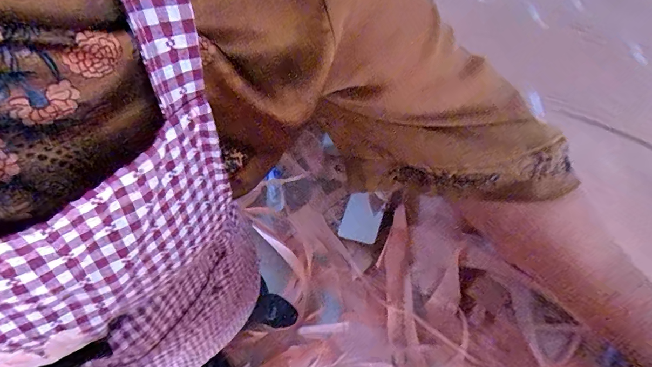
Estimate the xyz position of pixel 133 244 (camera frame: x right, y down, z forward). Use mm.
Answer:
(-96, 31, 179)

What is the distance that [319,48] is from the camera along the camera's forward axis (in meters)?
0.171

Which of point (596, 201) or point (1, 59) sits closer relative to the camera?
point (1, 59)

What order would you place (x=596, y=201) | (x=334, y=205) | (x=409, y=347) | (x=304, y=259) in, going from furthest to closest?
1. (x=334, y=205)
2. (x=304, y=259)
3. (x=409, y=347)
4. (x=596, y=201)

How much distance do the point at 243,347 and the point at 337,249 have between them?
0.431 m

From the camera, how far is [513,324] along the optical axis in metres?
1.059

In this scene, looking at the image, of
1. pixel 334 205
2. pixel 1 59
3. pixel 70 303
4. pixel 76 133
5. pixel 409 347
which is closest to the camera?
pixel 1 59

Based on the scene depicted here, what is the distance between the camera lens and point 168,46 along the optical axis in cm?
15.7

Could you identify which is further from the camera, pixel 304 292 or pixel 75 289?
pixel 304 292

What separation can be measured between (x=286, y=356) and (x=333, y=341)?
0.150m

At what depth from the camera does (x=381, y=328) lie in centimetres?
112.4

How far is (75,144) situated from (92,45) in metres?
0.049

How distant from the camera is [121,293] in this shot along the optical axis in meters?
0.191

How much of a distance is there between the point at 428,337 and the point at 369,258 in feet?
0.984

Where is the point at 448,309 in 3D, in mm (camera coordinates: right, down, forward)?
(392, 403, 1146)

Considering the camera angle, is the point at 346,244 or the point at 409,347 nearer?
the point at 409,347

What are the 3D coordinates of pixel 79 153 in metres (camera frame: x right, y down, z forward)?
(-0.112, -0.014, 0.162)

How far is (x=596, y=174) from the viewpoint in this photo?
2.052 feet

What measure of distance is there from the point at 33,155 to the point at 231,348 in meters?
1.065

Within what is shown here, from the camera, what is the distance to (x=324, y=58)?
0.173 metres

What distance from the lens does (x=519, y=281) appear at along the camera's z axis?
105.8 centimetres

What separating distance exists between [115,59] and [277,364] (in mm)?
1102

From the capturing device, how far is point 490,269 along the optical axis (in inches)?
44.10
